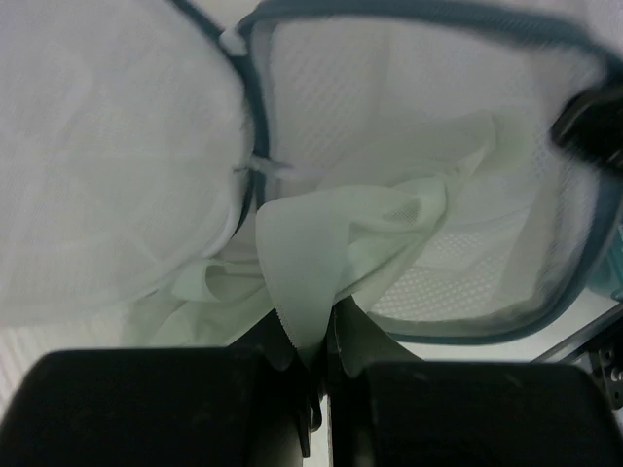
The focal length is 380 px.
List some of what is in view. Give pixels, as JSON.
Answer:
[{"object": "pale green bra", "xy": [326, 243]}, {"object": "laundry bag", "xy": [428, 126]}]

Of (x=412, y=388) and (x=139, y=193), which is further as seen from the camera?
(x=139, y=193)

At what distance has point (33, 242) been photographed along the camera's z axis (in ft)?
0.59

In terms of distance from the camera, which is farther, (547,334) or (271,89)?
(547,334)

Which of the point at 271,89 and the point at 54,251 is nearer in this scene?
the point at 54,251

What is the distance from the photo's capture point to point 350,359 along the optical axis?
0.232ft

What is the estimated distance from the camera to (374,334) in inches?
3.40

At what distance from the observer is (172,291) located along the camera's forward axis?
19.8cm

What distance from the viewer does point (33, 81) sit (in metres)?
0.18

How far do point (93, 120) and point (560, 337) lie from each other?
378mm

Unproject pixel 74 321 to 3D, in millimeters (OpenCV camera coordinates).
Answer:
(-119, 43, 186)

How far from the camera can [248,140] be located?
0.21 m

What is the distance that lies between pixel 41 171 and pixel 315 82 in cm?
15.0

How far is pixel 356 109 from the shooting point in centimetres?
23.1

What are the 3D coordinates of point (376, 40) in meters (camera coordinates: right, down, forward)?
(0.037, -0.120, 0.234)

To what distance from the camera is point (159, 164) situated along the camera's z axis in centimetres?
19.8

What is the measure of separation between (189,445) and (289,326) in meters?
0.06

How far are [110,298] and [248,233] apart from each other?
77mm
